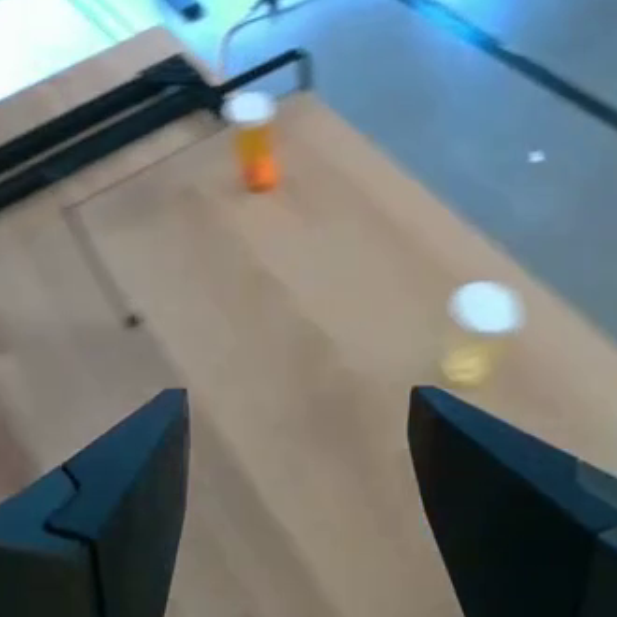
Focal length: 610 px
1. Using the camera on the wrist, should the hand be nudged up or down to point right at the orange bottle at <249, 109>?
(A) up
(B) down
A
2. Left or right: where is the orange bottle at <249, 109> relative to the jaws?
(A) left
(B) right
A
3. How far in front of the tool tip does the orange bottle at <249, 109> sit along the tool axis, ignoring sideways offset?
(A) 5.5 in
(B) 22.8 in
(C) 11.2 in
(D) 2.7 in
C
